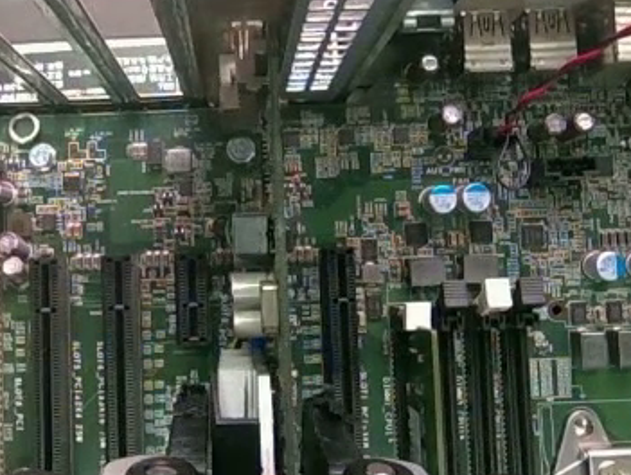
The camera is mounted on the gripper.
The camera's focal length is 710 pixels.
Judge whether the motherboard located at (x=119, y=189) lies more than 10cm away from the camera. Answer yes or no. Yes.
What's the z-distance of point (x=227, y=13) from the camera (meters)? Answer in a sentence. The camera is separated from point (x=227, y=13) by 0.129m.
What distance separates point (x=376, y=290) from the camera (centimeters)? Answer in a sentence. From where the picture was taken, point (x=376, y=290) is about 20.8cm away.
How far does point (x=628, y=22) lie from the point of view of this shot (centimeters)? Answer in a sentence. Point (x=628, y=22) is at a depth of 19.0cm.
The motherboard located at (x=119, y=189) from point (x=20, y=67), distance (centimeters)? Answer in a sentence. The 3D distance between the motherboard located at (x=119, y=189) and point (x=20, y=67) comes to 5.2cm.
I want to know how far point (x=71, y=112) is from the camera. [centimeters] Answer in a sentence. Point (x=71, y=112) sits 20.0cm from the camera.
